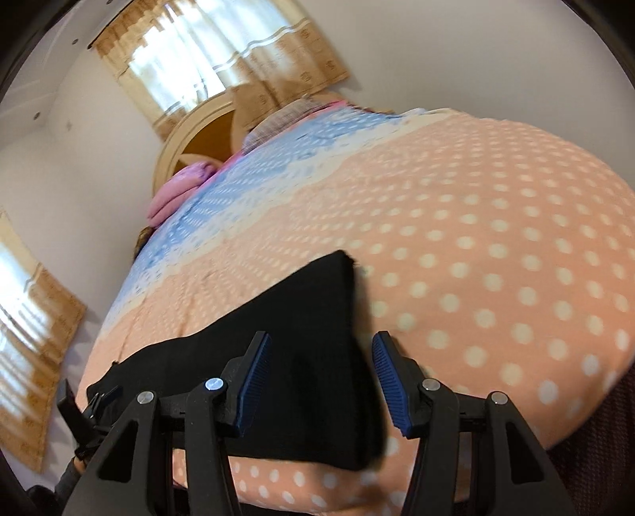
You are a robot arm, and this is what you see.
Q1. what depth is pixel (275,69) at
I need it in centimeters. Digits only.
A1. 126.8

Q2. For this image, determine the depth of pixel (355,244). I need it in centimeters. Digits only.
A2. 19.1

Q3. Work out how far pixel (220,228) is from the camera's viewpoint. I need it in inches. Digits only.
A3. 22.8

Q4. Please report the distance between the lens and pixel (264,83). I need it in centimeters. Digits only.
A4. 132.4

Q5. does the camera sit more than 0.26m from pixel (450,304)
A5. no

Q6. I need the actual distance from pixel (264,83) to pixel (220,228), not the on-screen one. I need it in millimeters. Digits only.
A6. 1449

